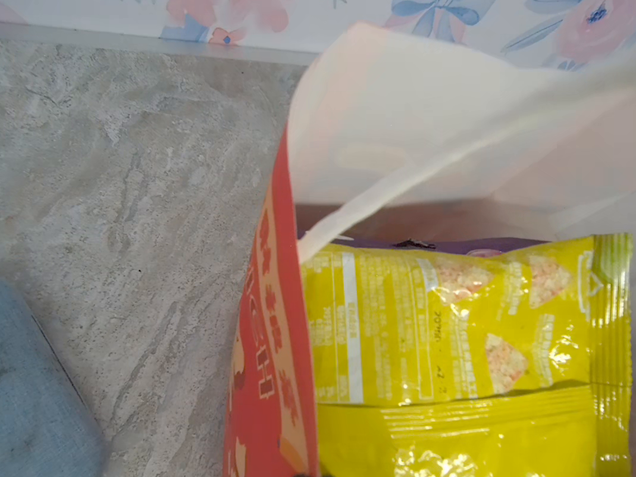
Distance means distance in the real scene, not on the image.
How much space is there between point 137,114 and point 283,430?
38.3cm

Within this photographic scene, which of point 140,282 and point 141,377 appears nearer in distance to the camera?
point 141,377

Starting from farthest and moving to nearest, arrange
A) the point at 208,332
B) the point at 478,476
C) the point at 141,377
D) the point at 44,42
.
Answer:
the point at 44,42 → the point at 208,332 → the point at 141,377 → the point at 478,476

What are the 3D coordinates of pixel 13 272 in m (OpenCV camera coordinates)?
(-0.236, 0.025, 0.310)

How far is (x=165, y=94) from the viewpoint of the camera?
42.1cm

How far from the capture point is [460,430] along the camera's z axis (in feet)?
0.410

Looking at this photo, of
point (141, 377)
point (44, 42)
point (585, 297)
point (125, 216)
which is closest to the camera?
point (585, 297)

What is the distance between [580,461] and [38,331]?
318 millimetres

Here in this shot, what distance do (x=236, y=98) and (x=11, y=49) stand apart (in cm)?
21.1

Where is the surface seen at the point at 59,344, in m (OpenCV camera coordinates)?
(-0.194, 0.076, 0.297)

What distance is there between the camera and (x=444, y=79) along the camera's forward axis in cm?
12.9

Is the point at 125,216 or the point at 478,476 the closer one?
the point at 478,476

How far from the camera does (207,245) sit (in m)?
0.364

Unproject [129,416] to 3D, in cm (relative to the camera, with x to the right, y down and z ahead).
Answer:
(-14.0, 12.4, 28.9)

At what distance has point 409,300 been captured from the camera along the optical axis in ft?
0.433

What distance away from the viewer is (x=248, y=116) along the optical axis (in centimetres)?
43.9

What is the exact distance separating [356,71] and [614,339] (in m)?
0.131

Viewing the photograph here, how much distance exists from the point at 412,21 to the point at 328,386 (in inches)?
20.64

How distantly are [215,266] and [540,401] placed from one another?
0.280m

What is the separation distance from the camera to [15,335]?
26.1cm

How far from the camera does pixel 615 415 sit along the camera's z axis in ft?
0.469

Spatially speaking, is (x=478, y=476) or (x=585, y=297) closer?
(x=478, y=476)

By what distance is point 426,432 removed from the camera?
0.122m
